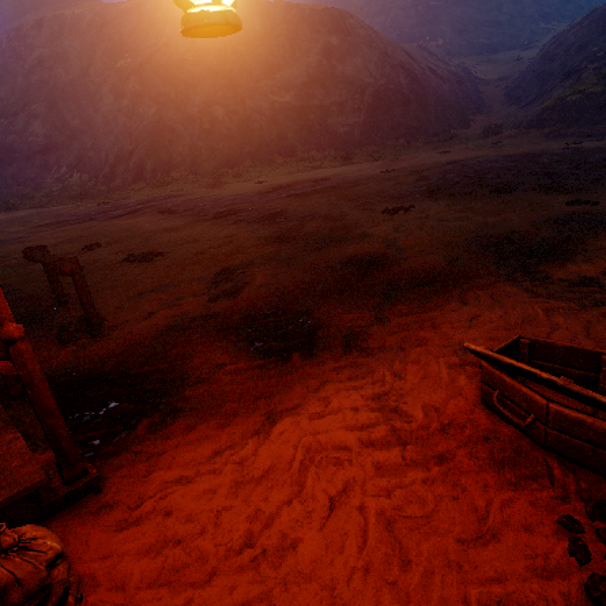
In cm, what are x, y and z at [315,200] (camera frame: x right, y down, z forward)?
(40, -298, 1262)

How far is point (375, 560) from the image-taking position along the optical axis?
2095 millimetres

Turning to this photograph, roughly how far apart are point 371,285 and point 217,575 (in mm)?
3936

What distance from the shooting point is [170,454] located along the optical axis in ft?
10.2

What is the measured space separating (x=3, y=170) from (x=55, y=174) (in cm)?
432

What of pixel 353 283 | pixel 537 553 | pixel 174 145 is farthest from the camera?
pixel 174 145

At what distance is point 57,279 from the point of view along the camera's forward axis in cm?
671

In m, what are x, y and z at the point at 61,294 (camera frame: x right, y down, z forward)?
(-3.54, -0.13, 6.77)

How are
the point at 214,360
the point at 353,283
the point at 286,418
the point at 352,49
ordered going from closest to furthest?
the point at 286,418 < the point at 214,360 < the point at 353,283 < the point at 352,49

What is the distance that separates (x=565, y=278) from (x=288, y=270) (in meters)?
3.77

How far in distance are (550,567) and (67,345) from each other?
17.0ft

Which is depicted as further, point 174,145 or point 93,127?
point 93,127

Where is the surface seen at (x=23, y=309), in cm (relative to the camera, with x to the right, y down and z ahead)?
(-417, 9, 692)

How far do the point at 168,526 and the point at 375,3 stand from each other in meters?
67.0

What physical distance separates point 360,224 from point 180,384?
5920mm

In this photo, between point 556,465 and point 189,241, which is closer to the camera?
point 556,465

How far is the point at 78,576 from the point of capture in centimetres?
228

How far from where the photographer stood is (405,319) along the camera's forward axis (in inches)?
175

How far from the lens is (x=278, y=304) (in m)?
5.47

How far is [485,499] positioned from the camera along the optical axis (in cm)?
228

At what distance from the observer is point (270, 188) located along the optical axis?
55.0 feet

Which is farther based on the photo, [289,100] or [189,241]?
[289,100]

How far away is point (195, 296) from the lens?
20.6 ft
